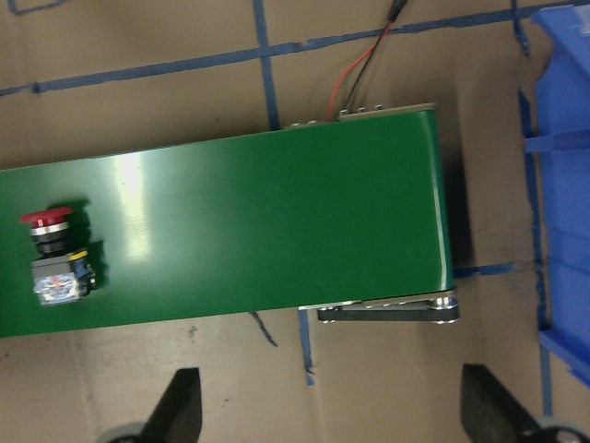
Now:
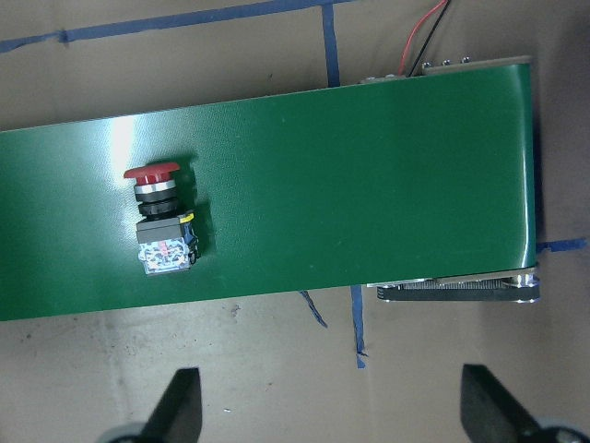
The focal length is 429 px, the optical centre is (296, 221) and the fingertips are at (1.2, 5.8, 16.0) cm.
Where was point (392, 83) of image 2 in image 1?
[312, 129]
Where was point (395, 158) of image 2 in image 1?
[315, 195]
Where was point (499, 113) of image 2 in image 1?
[409, 155]
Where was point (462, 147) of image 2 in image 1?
[377, 184]
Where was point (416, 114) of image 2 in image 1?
[334, 156]
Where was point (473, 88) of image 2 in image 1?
[384, 132]
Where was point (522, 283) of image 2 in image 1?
[441, 306]
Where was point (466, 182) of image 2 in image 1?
[382, 215]
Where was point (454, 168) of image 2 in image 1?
[371, 203]
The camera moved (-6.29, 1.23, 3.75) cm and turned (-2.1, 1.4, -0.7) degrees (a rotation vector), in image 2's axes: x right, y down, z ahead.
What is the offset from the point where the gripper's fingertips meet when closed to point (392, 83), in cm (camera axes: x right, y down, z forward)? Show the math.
Match in image 1: (312, 129)
Lens distortion: small
Without the rotation = (312, 129) rotated by (2.1, -1.4, 0.7) degrees = (303, 113)
Shift in x = 303 − 392 = -89 px
Pixels from centre = 303 − 296 = 7 px
Depth = (focal length × move right − pixels from centre × move ahead) / shift = (429 × (-6.29) − 7 × 3.75) / (-89) = (-2698.41 − 26.25) / (-89) = -2724.66 / (-89) = 30.6 cm
Right of the camera = (x − centre x) × depth / focal length = (392 − 296) × 30.6 / 429 = 6.8 cm
Down from the camera = (y − centre y) × depth / focal length = (83 − 221) × 30.6 / 429 = -9.8 cm
From the fingertips = (right, down, depth) − fingertips = (6.8, -9.8, 30.6) − (1.2, 5.8, 16.0) = (5.6, -15.6, 14.6) cm
Between the fingers? no
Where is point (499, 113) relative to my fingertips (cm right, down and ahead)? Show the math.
Match in image 1: (409, 155)
Lens distortion: small
Without the rotation = (409, 155) rotated by (2.1, -1.4, 0.7) degrees = (399, 141)
Shift in x = 399 − 499 = -100 px
Pixels from centre = 399 − 296 = 103 px
Depth = (focal length × move right − pixels from centre × move ahead) / shift = (429 × (-6.29) − 103 × 3.75) / (-100) = (-2698.41 − 386.25) / (-100) = -3084.66 / (-100) = 30.8 cm
Right of the camera = (x − centre x) × depth / focal length = (499 − 296) × 30.8 / 429 = 14.6 cm
Down from the camera = (y − centre y) × depth / focal length = (113 − 221) × 30.8 / 429 = -7.8 cm
From the fingertips = (right, down, depth) − fingertips = (14.6, -7.8, 30.8) − (1.2, 5.8, 16.0) = (13.4, -13.6, 14.8) cm
Between the fingers? no
